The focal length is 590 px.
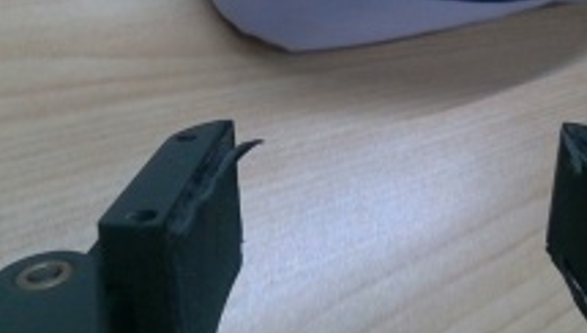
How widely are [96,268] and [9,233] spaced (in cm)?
9.6

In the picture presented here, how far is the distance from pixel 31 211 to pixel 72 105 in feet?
0.116

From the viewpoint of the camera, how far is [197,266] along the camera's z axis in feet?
0.279

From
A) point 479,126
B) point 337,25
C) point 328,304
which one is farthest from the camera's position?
point 479,126

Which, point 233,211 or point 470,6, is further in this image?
point 470,6

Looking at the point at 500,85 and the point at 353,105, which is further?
the point at 500,85

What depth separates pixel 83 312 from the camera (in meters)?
0.069

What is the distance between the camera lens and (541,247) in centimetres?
19.1

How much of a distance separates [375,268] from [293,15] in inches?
3.21

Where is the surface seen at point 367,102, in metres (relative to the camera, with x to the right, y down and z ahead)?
(0.026, -0.023, 0.207)

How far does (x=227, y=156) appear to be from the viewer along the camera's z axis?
0.100 m

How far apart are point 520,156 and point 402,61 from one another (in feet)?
0.184

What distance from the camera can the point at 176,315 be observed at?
79 mm

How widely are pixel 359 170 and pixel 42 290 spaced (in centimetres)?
13.0

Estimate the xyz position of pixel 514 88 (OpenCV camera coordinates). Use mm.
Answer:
(88, -31, 227)

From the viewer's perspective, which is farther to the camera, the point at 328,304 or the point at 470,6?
the point at 470,6

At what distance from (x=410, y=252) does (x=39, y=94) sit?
0.393 ft

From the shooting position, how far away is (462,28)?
0.238 meters

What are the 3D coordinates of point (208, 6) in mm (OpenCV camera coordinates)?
(-29, -56, 214)

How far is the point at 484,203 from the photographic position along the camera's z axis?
19.6 cm

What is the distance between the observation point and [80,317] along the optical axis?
0.068 metres

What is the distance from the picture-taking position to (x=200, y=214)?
0.085 m

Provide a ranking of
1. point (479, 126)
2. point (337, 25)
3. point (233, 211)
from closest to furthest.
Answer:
point (233, 211), point (337, 25), point (479, 126)
